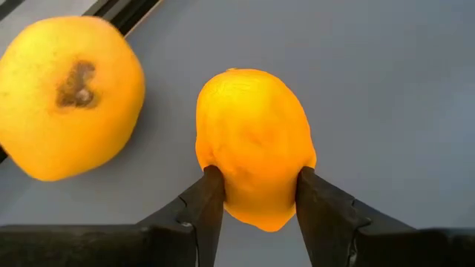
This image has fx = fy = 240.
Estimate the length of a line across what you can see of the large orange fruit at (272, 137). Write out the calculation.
Real size: about 4.4 cm
Edge pixels: (220, 168), (306, 118)
Apparent size = sqrt((306 - 220)^2 + (168 - 118)^2) = 99 px
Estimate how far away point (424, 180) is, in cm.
16.9
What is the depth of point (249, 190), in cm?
9.9
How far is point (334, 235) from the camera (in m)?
0.07
